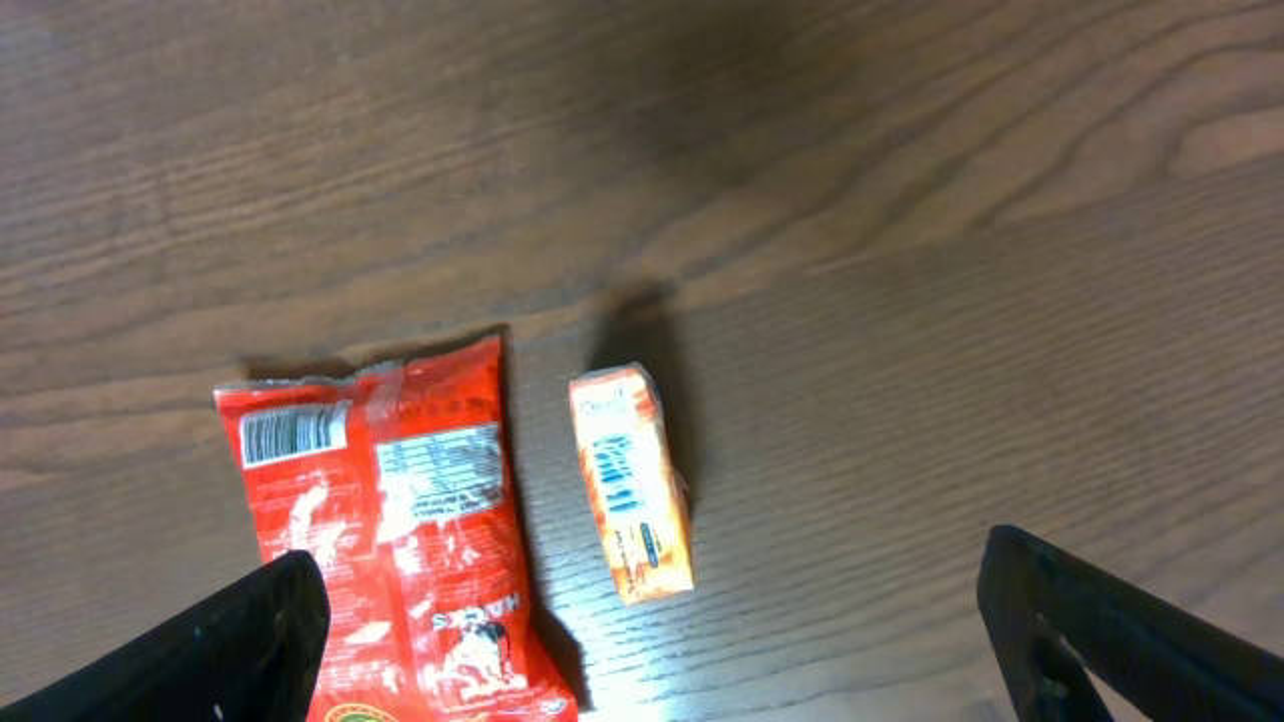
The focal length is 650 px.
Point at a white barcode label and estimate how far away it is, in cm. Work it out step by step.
Position in the image: (291, 432)
Endpoints: (242, 442), (344, 422)
Size in the image = sqrt((344 - 242)^2 + (442 - 422)^2) = 104 px
Real size ≈ 4.0 cm
Distance from the camera = focal length * real size / size in the image = 650 * 4.0 / 104 = 25.0 cm
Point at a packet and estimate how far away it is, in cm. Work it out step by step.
Position in the image: (626, 468)
Endpoints: (603, 371), (661, 596)
Size in the image = sqrt((661 - 603)^2 + (596 - 371)^2) = 232 px
Real size ≈ 7.6 cm
Distance from the camera = focal length * real size / size in the image = 650 * 7.6 / 232 = 21.3 cm
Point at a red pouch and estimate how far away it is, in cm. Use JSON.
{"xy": [368, 450], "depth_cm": 23.2}
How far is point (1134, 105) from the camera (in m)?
0.254
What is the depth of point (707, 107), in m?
0.259
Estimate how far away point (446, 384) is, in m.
0.245
